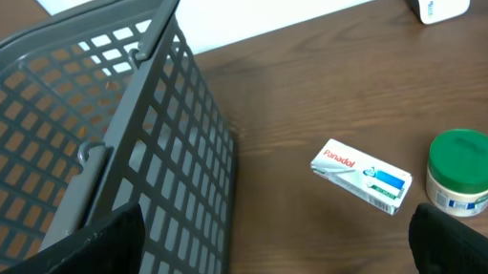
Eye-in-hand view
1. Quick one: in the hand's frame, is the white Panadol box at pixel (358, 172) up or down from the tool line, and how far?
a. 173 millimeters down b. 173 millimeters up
a
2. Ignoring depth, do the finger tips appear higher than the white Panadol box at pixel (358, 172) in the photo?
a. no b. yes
a
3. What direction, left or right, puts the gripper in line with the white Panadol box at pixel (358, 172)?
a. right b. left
a
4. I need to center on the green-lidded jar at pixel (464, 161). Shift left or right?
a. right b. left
a
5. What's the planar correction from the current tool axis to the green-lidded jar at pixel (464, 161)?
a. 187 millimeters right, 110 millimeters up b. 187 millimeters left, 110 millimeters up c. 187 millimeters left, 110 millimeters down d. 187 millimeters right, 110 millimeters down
d
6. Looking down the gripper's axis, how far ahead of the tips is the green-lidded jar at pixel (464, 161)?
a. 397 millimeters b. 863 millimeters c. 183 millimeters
c
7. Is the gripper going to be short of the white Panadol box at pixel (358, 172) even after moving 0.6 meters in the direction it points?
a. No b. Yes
a
